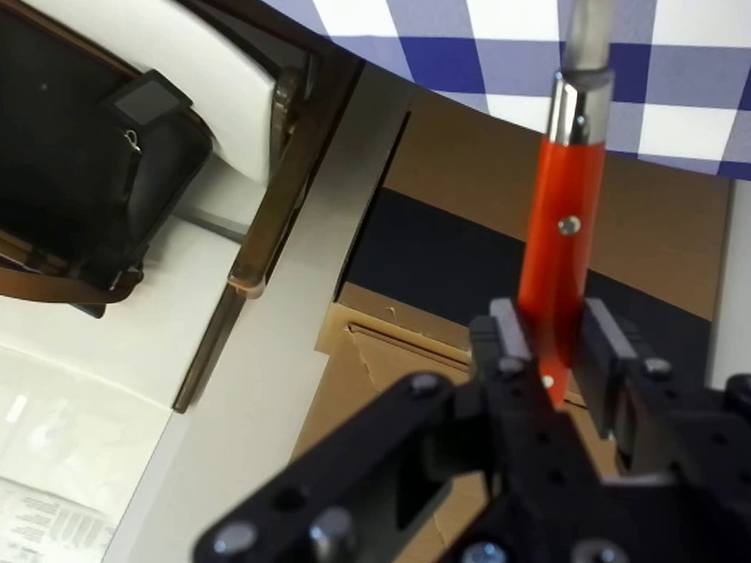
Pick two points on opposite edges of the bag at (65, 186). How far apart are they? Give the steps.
Real span ≈ 36.9 cm
Endpoints: (65, 28), (65, 302)
Span in the image = 302 − 28 = 274 px
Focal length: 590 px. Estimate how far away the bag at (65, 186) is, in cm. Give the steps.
Depth = focal length × real span / span in the image = 590 × 36.9 / 274 = 79.5 cm
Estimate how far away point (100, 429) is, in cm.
102.1
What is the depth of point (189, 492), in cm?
91.5
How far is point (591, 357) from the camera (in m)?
0.143
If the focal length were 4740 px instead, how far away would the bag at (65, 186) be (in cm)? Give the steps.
Depth = focal length × real span / span in the image = 4740 × 36.9 / 274 = 638.3 cm
